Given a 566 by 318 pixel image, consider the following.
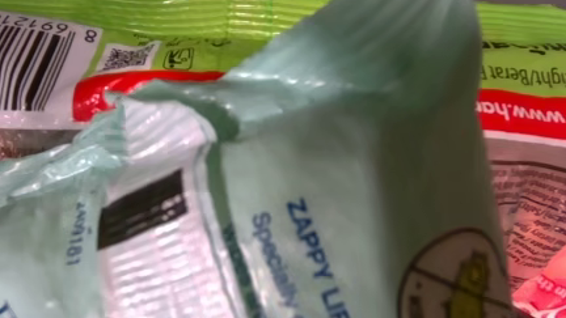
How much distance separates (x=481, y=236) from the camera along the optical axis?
0.062 m

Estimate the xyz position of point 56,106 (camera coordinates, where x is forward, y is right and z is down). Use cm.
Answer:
(10.8, -5.8, -1.3)

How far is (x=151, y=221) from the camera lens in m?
0.060

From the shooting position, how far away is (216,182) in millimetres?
59

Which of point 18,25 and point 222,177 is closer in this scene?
point 222,177

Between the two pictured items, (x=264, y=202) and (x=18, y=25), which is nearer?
(x=264, y=202)

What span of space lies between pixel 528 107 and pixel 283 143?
0.294 ft

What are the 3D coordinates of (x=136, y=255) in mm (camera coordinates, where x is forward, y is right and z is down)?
(59, -21, 14)

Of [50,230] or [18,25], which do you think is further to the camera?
[18,25]

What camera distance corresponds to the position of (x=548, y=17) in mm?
126

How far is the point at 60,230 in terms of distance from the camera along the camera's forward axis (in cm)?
6.5

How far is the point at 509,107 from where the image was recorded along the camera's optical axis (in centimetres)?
11.8

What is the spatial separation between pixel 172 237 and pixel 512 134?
0.099m

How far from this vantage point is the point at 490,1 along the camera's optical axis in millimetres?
127

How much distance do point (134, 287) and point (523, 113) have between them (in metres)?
0.110

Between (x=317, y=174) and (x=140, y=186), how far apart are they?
0.027 metres

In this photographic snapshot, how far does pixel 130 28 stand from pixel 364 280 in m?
0.095

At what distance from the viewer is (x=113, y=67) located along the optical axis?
0.358 ft

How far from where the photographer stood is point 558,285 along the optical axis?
13.5cm

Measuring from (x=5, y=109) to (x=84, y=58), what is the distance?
0.024m

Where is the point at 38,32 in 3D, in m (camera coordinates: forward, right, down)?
(0.109, -0.063, -0.033)
